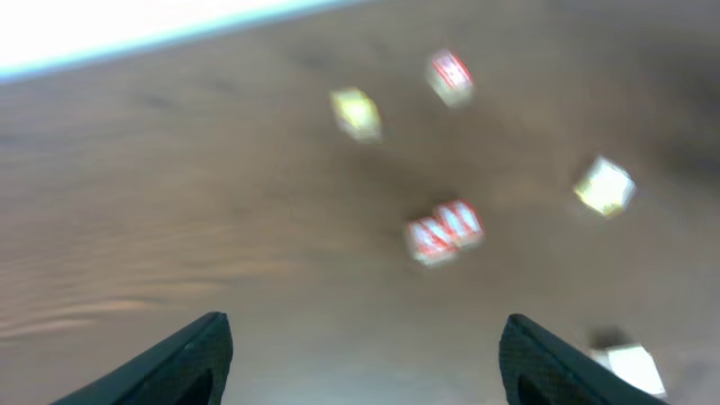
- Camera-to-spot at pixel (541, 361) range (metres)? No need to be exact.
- 0.07 m.
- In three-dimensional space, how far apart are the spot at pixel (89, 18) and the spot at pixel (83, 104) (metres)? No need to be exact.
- 0.11 m.
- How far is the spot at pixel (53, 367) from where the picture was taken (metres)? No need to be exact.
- 0.35 m.
